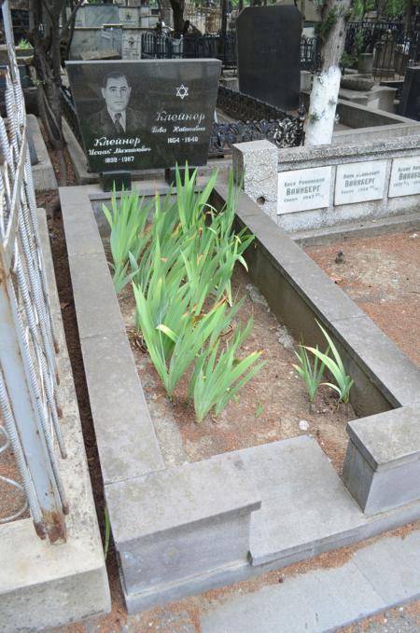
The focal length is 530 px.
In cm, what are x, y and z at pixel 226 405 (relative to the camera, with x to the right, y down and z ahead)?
(8, 41, 247)

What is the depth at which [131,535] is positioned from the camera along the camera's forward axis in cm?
147

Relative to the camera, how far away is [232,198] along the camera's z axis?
138 inches

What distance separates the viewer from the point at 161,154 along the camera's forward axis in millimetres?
4434

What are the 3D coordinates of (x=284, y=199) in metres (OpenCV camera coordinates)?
(0.62, -0.97, 4.42)

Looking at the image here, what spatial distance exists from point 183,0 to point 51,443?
14.7 m

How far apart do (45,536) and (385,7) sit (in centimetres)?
3299

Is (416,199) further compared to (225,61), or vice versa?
(225,61)

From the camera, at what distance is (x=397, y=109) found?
893cm

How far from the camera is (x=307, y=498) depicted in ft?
6.18

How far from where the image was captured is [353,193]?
465cm

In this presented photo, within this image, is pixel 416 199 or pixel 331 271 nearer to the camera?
pixel 331 271

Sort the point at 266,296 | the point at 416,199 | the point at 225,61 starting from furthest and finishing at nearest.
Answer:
the point at 225,61
the point at 416,199
the point at 266,296

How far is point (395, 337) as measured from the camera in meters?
3.11

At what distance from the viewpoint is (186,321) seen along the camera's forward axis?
227cm

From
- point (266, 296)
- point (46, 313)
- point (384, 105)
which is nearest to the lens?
point (46, 313)

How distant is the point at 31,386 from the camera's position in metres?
1.24

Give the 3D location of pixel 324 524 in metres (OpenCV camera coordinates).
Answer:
(0.39, 0.71, 1.81)

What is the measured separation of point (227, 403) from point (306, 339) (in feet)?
2.16

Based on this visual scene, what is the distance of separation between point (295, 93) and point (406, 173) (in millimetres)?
3998

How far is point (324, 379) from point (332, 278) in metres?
1.41

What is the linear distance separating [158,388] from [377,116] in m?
5.25

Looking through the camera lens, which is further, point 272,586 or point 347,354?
point 347,354
